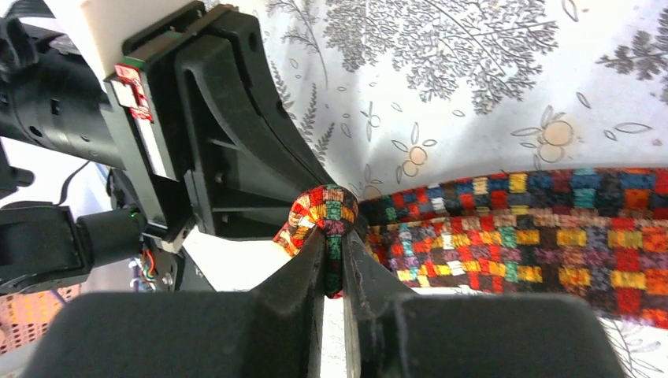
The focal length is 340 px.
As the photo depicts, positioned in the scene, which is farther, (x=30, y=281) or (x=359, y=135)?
(x=30, y=281)

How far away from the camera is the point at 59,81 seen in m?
0.139

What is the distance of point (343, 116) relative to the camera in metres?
0.199

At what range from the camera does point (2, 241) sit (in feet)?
1.007

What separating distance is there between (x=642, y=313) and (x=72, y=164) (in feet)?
2.599

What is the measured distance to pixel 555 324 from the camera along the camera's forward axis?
3.1 cm

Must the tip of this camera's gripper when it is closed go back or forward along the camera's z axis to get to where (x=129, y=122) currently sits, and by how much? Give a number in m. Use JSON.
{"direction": "back", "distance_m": 0.031}

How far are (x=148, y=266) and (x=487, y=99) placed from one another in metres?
0.422

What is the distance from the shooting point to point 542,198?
0.437ft

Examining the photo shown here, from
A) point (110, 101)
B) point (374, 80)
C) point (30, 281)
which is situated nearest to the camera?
point (110, 101)

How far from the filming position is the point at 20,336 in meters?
0.725

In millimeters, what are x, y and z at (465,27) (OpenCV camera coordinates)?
(56, -72, 147)

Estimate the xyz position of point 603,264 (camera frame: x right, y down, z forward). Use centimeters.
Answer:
(9.6, 2.6, 12.2)

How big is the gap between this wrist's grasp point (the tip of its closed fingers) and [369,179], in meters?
0.055

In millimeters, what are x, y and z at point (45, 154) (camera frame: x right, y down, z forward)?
(-511, -67, 589)

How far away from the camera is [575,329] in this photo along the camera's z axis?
3.1 cm

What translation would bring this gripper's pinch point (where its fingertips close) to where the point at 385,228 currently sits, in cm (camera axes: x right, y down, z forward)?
(2.7, 0.1, 3.6)

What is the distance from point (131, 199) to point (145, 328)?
0.461m

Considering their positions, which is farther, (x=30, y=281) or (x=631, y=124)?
(x=30, y=281)

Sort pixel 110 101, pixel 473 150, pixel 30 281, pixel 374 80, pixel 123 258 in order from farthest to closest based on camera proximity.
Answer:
pixel 123 258
pixel 30 281
pixel 374 80
pixel 473 150
pixel 110 101

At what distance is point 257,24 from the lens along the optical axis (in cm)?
14.2

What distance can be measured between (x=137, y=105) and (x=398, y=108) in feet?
0.384

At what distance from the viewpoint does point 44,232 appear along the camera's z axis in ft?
1.100

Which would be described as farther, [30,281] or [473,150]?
[30,281]

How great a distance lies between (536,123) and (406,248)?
0.268 feet

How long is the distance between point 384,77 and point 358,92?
1.8 centimetres

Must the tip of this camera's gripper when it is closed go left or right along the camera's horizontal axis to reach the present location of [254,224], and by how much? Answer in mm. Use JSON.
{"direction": "left", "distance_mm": 44}
